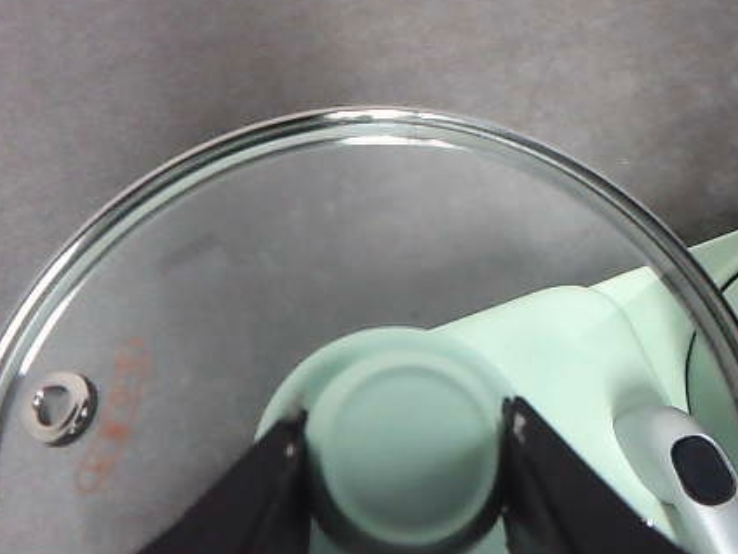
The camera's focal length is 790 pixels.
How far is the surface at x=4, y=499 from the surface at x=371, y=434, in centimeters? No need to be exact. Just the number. 8
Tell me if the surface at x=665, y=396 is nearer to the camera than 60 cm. Yep.
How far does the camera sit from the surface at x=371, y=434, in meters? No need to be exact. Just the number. 0.11
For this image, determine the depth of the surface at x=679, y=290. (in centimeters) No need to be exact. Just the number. 17
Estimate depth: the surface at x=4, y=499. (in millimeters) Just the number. 151
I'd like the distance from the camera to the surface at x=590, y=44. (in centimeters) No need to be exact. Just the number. 48
